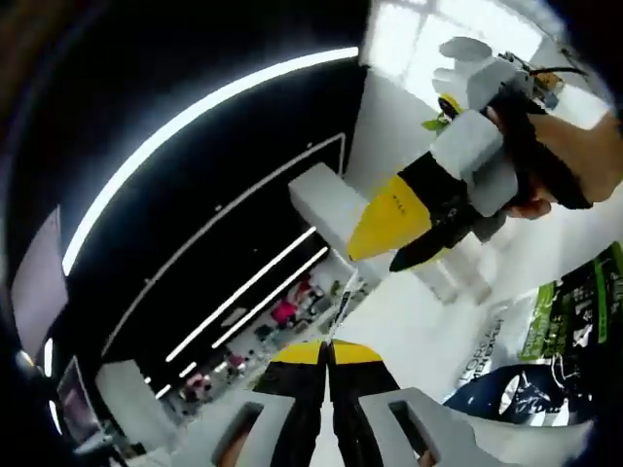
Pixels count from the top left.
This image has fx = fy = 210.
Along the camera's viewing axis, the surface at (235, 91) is 1.3 m out.
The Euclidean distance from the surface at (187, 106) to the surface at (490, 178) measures 1.9 m.
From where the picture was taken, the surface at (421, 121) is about 1.9 m away.
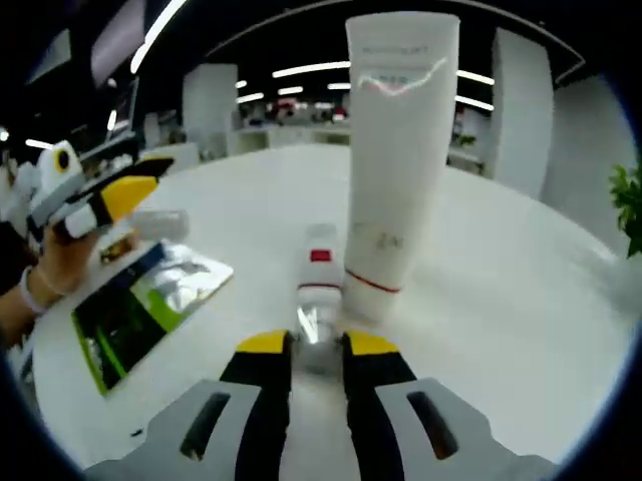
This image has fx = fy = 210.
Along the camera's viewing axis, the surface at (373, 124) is 0.1 m out.
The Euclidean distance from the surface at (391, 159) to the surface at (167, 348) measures 0.2 m.
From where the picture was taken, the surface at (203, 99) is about 3.1 m away.
